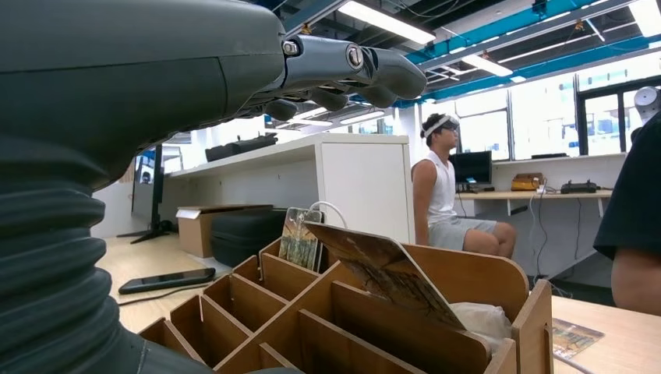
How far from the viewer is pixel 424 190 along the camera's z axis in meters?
2.07

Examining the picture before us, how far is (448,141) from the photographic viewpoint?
219.6cm

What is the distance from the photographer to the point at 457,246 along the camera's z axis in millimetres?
1891

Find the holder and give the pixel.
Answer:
(468,287)
